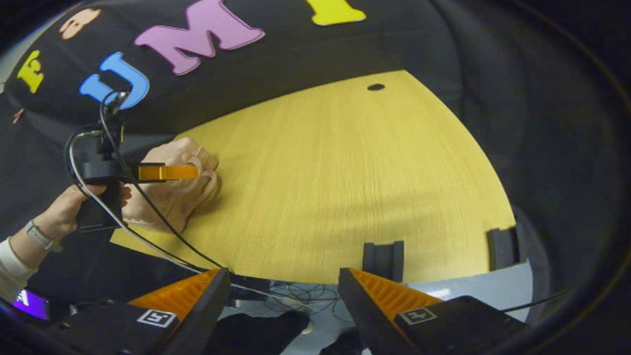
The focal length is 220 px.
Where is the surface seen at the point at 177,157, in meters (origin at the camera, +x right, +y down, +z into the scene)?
(-0.334, -0.067, 0.447)

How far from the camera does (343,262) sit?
297mm

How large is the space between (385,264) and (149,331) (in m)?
0.244

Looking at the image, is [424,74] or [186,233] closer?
[186,233]

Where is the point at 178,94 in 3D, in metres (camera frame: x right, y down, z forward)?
(-0.541, -0.422, 0.686)

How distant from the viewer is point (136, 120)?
71.1 centimetres

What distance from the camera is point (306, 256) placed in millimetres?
323

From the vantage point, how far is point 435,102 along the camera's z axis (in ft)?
1.517

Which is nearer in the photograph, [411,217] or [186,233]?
[411,217]

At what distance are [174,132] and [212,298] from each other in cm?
111.1

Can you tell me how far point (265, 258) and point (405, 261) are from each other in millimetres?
236

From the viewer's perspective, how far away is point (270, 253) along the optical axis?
0.345 m

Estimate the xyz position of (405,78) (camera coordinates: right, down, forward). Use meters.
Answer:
(0.320, -0.379, 0.577)

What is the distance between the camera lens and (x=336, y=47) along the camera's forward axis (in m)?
0.575

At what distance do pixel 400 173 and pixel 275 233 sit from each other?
26.1 cm

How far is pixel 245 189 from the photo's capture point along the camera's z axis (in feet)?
1.579

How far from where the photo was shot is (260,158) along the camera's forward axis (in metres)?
0.545

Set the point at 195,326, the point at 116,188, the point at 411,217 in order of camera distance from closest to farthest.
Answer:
the point at 195,326 → the point at 116,188 → the point at 411,217

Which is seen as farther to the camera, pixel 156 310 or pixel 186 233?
pixel 186 233

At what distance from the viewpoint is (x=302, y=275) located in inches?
11.85

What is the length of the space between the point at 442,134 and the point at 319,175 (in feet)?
1.000

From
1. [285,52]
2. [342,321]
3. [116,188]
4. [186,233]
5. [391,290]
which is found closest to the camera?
[391,290]

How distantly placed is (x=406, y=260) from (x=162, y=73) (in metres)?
0.978
